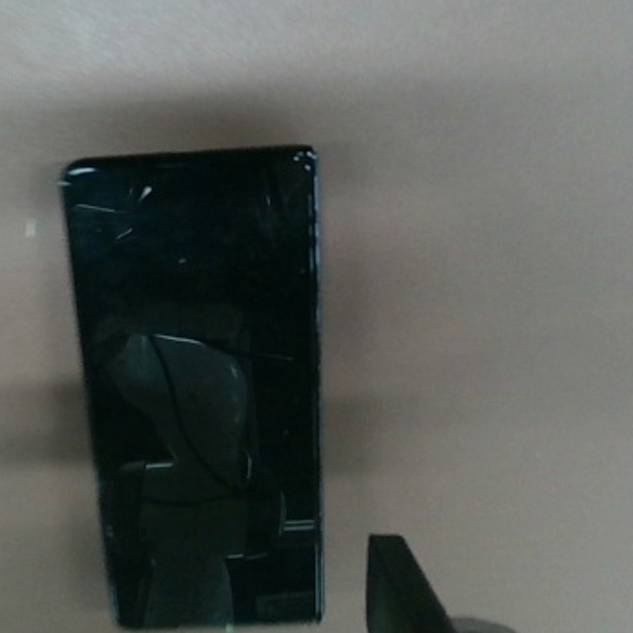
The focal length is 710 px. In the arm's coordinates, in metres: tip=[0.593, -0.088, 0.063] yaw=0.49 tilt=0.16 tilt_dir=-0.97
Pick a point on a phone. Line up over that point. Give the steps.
Phone: at (196, 380)
Going straight down, the gripper lands at: (170, 461)
Gap right in the image ≈ 0.008 m
Gap up in the image ≈ 0.025 m
Image right, in the arm's axes = (cos(yaw), sin(yaw)) = (cos(0.49), sin(0.49)) = (0.882, 0.471)
Image up, in the arm's axes = (-sin(yaw), cos(yaw)) = (-0.471, 0.882)
Move = gap right × image right + gap up × image up = 0.008 × (0.882, 0.471) + 0.025 × (-0.471, 0.882) = (-0.005, 0.026) m
New position = tip + move = (0.593, -0.088) + (-0.005, 0.026) = (0.588, -0.062) m
Distance to move = √((-0.005)² + 0.026²) = 0.026 m
Lined up before the move (within 0.02 m)? 0.026 ≥ 0.02, so no
